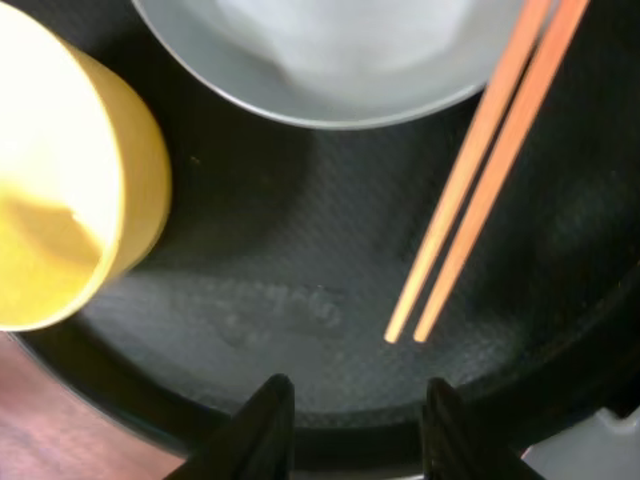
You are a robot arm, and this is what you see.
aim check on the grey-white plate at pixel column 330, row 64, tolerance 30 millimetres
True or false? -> False
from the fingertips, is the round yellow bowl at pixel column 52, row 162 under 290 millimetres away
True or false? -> True
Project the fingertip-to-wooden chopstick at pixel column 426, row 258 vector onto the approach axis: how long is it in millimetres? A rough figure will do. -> Approximately 83 millimetres
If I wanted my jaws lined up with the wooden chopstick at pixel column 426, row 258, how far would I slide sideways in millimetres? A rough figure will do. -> Right: 28 millimetres
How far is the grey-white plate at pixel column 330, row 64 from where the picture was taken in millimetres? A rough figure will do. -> Approximately 169 millimetres
